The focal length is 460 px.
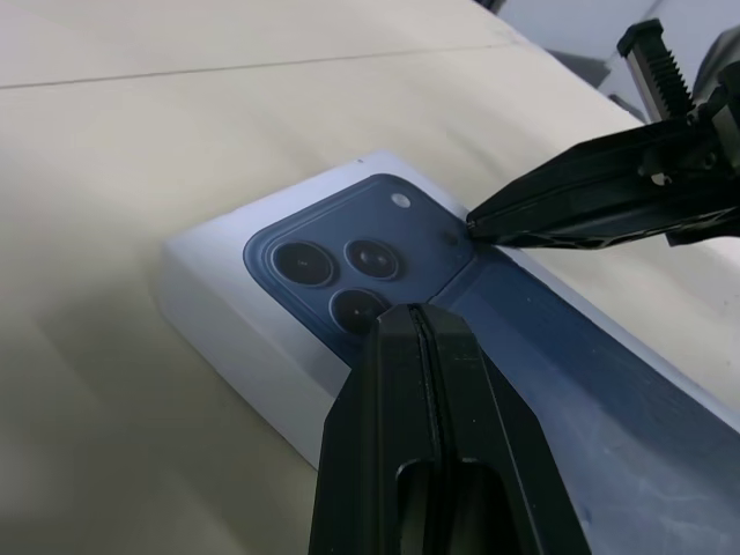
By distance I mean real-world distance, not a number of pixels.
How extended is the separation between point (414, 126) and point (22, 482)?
0.225 m

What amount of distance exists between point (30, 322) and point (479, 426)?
0.336 feet

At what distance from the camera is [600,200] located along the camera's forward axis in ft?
0.439

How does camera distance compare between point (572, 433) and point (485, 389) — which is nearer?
point (485, 389)

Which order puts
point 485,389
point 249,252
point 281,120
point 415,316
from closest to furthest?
point 485,389 < point 415,316 < point 249,252 < point 281,120

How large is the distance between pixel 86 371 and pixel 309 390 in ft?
0.166

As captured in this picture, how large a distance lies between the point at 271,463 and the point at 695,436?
4.56 inches

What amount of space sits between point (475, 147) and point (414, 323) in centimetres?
20.5

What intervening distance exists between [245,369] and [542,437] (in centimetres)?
6.9

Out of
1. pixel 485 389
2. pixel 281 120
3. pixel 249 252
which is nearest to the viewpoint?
pixel 485 389

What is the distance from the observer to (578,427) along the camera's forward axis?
11.7cm

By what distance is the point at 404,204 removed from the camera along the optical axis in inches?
6.00

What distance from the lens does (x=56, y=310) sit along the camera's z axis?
108 mm

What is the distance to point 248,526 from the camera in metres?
0.094

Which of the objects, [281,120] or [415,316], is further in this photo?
[281,120]

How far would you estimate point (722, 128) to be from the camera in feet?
0.400

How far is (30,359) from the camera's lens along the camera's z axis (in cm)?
9.8

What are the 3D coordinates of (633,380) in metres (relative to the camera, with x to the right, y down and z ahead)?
(0.077, 0.030, 0.132)

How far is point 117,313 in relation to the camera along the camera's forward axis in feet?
0.368

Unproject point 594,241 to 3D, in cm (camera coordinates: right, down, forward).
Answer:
(7.2, -1.2, 14.6)

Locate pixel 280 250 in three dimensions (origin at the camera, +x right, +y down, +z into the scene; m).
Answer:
(-0.023, -0.007, 0.118)

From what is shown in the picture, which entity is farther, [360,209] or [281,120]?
[281,120]

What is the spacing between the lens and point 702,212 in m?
0.129
